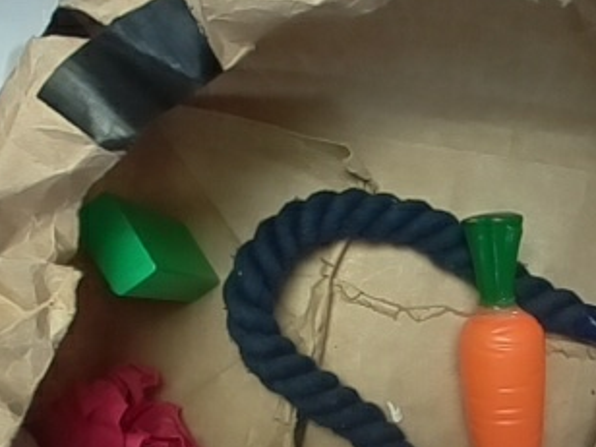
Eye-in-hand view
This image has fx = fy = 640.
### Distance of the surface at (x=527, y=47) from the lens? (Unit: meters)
Maybe 0.217 meters.

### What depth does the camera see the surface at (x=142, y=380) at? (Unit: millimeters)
218 millimeters.

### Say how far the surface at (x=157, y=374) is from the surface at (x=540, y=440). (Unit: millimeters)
It's about 140 millimeters.

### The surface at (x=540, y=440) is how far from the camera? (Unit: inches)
Estimated at 7.8 inches.

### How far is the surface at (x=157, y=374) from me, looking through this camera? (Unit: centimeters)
About 23.9 centimeters from the camera.

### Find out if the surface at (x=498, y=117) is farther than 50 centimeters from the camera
No

